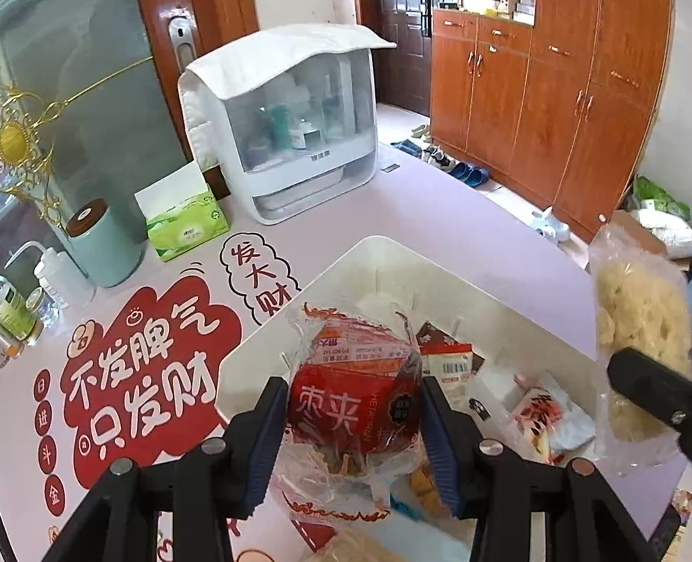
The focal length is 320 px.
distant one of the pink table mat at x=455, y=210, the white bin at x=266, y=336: pink table mat
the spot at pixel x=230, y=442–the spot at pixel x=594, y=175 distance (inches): 70.7
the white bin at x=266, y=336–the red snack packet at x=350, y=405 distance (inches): 8.3
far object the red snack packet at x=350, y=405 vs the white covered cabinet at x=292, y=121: white covered cabinet
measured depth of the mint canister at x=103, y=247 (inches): 16.2
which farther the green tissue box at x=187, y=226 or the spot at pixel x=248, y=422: green tissue box at x=187, y=226
